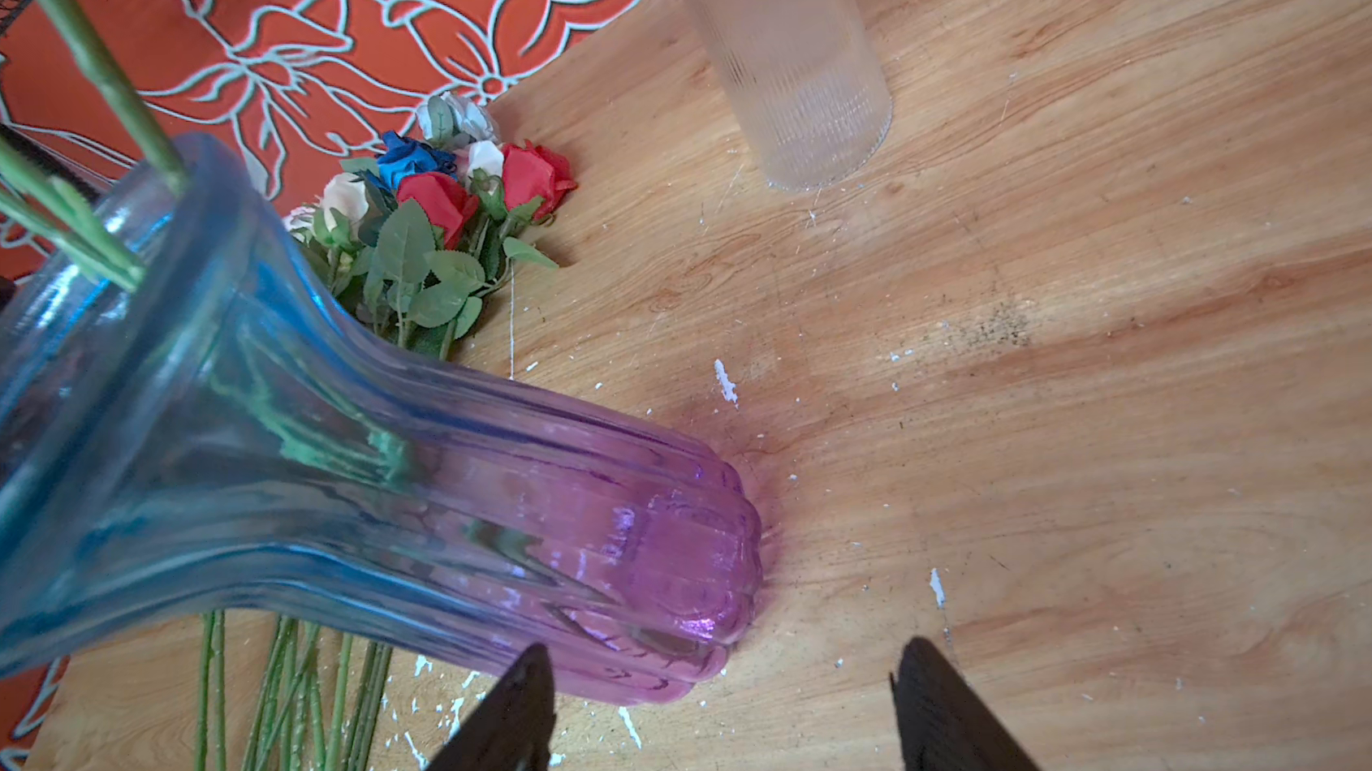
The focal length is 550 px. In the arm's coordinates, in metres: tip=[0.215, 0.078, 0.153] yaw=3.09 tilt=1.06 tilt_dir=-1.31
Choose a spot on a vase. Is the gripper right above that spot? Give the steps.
Vase: pixel (220, 454)
Where the gripper would land: (908, 671)
Gap right in the image: about -0.056 m
Gap up in the image: about 0.027 m
Image right, in the arm's axes = (cos(yaw), sin(yaw)) = (cos(3.09), sin(3.09)) = (-0.999, 0.052)
Image up, in the arm's axes = (-sin(yaw), cos(yaw)) = (-0.052, -0.999)
Move = gap right * image right + gap up * image up = -0.056 * (-0.999, 0.052) + 0.027 * (-0.052, -0.999) = (0.055, -0.030) m
New position = tip + move = (0.215, 0.078) + (0.055, -0.030) = (0.270, 0.048) m
Distance to move = sqrt(0.055^2 + (-0.030)^2) = 0.063 m
Lined up (within 0.02 m)? 0.063 >= 0.02, so no
